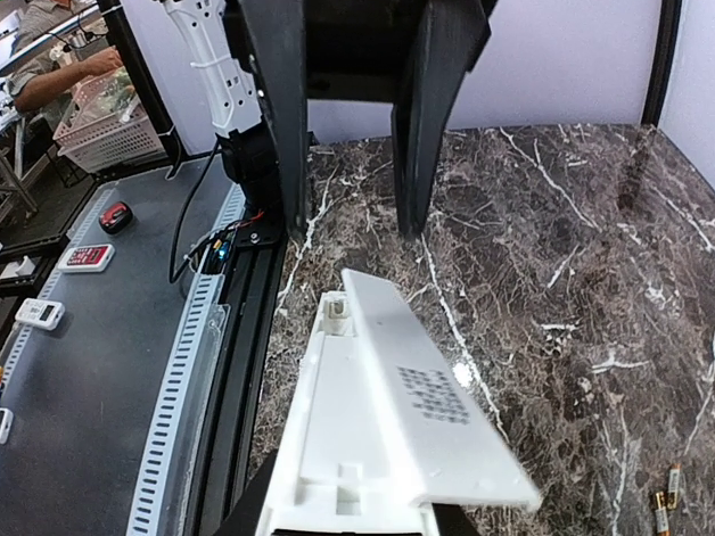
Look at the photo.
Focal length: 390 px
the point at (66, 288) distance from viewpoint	55.1 centimeters
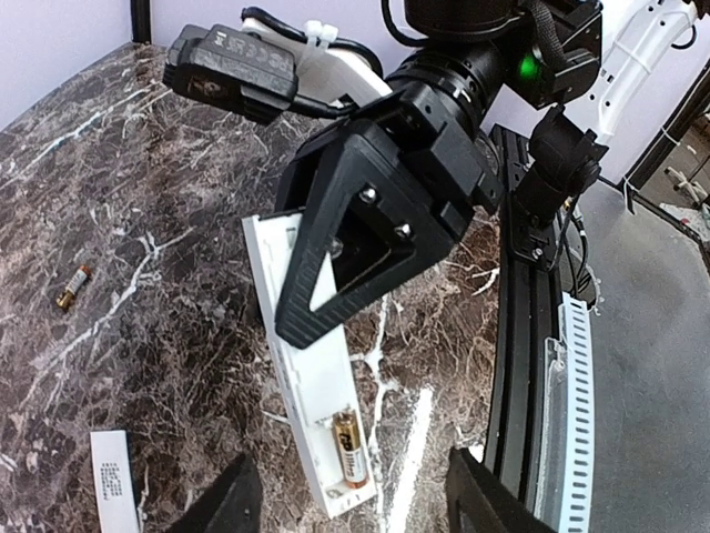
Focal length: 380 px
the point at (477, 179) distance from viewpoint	14.6 centimeters
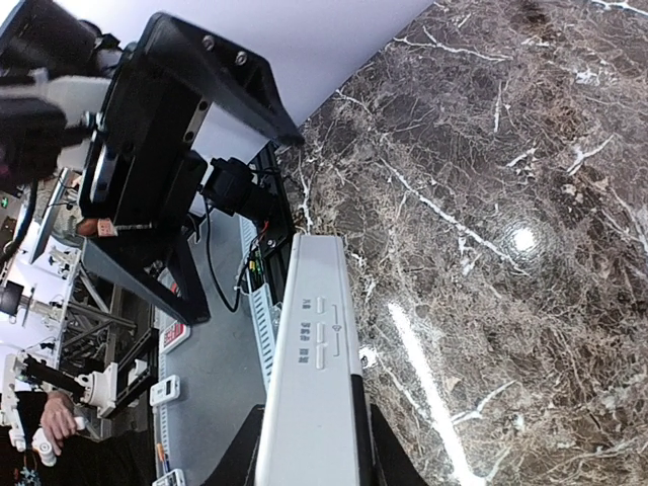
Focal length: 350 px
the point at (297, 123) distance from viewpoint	74.3 centimeters
